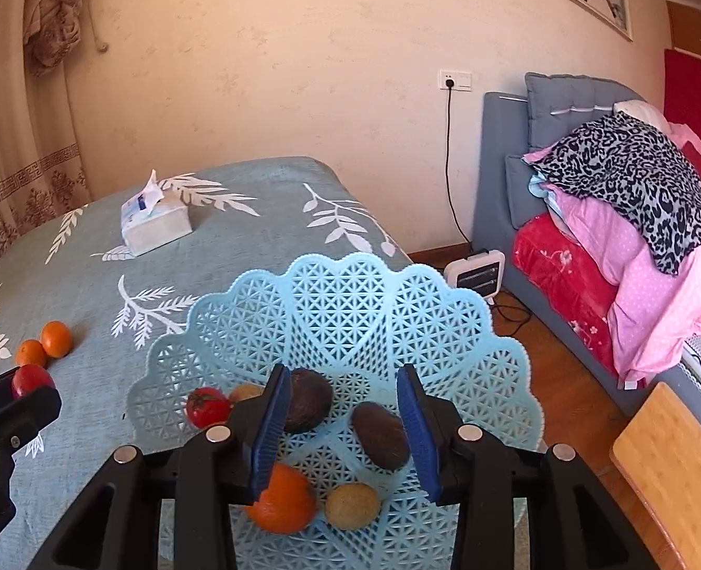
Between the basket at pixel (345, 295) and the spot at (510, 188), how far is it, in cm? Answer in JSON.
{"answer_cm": 129.9}
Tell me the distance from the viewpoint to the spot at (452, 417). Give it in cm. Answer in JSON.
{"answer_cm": 8.4}
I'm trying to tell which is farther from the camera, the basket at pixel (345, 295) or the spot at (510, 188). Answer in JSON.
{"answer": "spot at (510, 188)"}
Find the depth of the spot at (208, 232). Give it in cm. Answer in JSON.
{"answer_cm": 39.0}
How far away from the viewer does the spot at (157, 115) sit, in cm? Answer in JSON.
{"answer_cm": 88.1}
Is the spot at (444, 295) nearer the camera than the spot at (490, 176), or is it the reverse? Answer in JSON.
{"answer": "spot at (444, 295)"}
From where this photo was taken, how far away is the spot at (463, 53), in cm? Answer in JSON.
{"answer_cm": 106.5}
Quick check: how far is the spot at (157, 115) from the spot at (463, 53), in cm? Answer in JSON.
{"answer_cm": 125.6}
